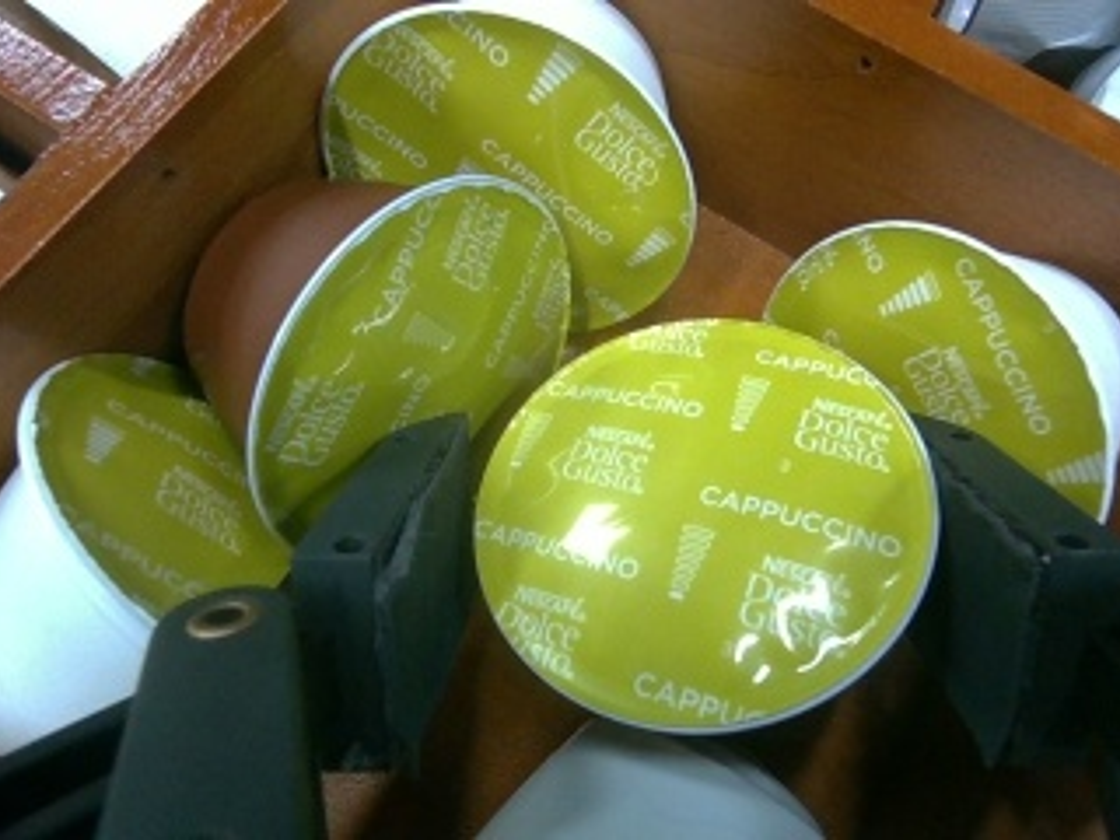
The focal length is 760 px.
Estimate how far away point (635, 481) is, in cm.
7.6
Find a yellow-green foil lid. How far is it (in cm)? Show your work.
Location: (708, 516)
Edge pixels: (477, 526), (936, 526)
Size in pixels = 936 - 477 = 459 px
Physical size ≈ 4.5 cm
Distance = focal length * physical size / size in pixels = 760 * 4.5 / 459 = 7.5 cm
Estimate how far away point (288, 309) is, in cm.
7.9
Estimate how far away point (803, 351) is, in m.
0.080
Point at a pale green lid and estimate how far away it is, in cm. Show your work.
Location: (908, 295)
Edge pixels: (815, 245), (1103, 425)
Size in pixels = sqrt((1103 - 815)^2 + (425 - 245)^2) = 340 px
Physical size ≈ 4.1 cm
Distance = focal length * physical size / size in pixels = 760 * 4.1 / 340 = 9.2 cm
